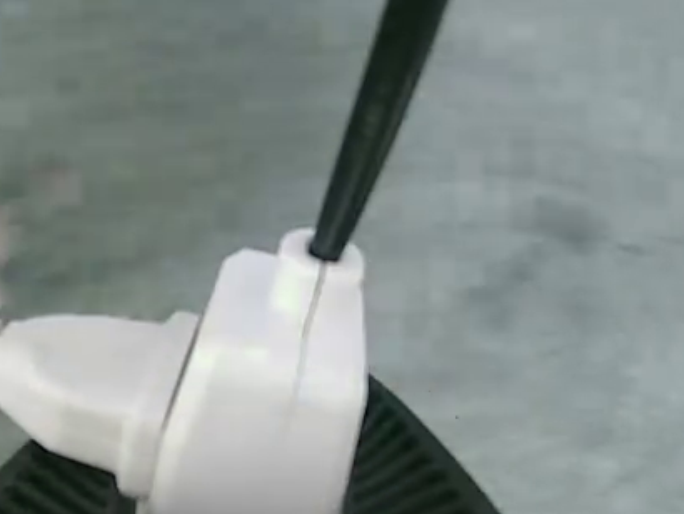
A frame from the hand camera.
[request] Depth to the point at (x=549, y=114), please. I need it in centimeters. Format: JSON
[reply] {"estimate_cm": 22.0}
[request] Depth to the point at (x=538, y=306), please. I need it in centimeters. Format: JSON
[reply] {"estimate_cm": 22.3}
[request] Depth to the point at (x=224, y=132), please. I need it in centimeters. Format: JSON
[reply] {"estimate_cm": 18.9}
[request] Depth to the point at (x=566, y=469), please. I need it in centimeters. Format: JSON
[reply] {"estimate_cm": 22.8}
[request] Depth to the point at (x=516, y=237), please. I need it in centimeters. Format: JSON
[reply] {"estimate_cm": 21.9}
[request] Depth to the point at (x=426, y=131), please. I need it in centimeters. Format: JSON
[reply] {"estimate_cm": 20.7}
